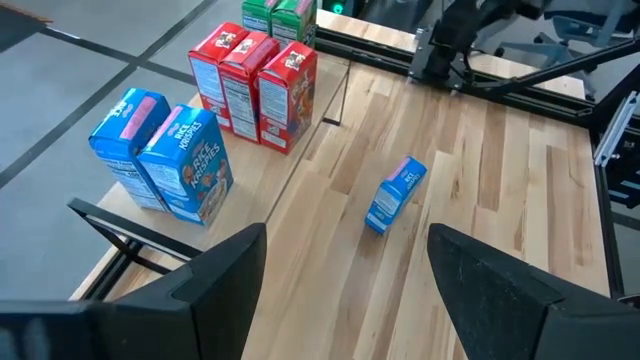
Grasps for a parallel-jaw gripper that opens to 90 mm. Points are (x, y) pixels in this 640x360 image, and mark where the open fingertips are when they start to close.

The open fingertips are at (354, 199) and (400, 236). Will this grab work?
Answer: No

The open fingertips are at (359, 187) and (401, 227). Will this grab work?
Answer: No

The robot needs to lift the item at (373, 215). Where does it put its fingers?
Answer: [[383, 167], [417, 211]]

